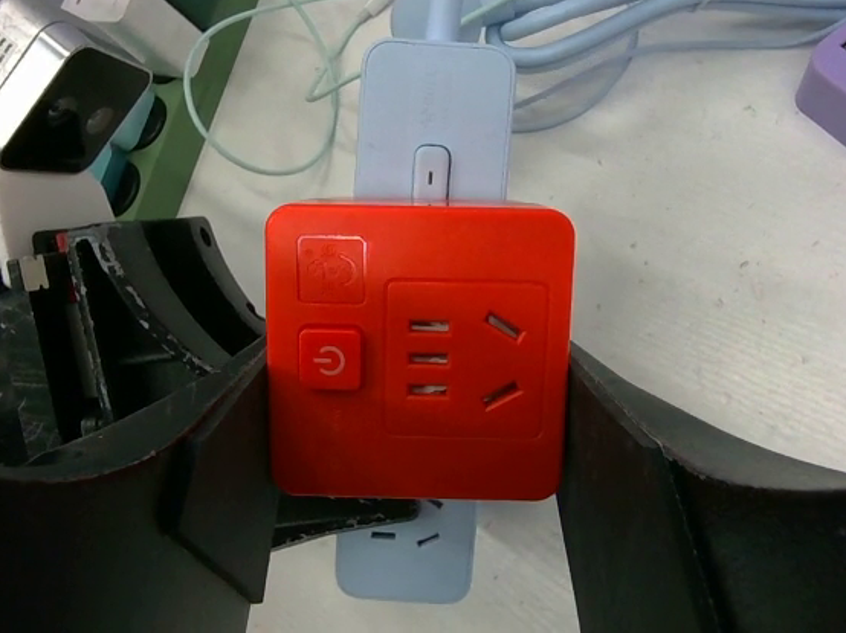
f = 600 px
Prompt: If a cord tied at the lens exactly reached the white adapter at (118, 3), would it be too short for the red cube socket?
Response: no

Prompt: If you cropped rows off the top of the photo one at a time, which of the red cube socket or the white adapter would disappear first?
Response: the white adapter

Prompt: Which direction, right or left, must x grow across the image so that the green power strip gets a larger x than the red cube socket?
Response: left

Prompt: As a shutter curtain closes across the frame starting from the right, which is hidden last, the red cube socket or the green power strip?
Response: the green power strip

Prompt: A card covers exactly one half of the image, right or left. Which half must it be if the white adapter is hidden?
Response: left

